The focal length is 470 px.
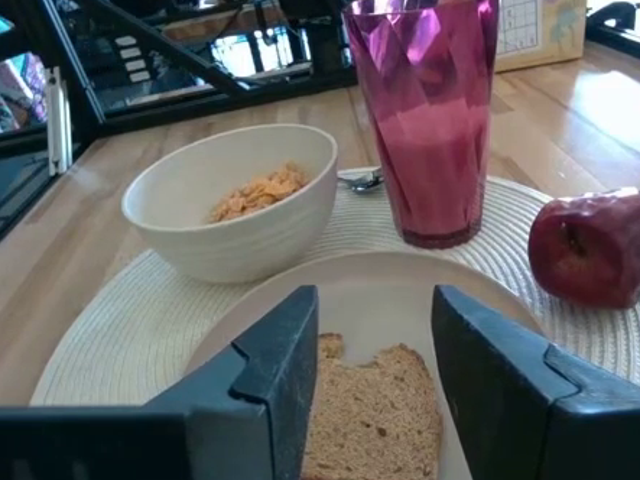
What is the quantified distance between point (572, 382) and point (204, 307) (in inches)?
11.26

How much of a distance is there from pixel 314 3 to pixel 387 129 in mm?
404

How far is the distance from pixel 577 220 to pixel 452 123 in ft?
0.28

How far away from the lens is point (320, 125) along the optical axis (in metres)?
0.57

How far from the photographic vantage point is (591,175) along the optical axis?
0.36 meters

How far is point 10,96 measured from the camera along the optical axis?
118.37 inches

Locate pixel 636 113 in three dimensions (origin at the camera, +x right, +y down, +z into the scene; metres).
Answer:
(0.303, -0.121, 0.430)

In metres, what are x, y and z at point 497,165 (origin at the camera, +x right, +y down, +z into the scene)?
(0.155, -0.065, 0.403)

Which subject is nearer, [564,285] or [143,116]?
[564,285]

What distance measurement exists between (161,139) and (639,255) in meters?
0.58

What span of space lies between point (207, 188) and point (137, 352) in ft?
0.48

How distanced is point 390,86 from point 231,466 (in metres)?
0.24

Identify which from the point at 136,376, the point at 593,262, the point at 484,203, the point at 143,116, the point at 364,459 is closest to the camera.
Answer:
the point at 364,459

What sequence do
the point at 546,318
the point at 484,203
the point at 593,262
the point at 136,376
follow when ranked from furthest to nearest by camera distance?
the point at 484,203 > the point at 136,376 > the point at 546,318 > the point at 593,262

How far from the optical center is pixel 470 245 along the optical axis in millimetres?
320

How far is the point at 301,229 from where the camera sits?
30.3 cm

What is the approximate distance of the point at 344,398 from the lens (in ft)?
0.74

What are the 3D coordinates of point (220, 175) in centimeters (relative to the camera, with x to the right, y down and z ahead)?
(-8.3, -5.4, 39.7)

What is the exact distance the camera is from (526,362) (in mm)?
69

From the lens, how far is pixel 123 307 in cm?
34.4

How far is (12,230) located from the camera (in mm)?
500

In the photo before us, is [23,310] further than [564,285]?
Yes

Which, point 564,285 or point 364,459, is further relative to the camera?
point 564,285
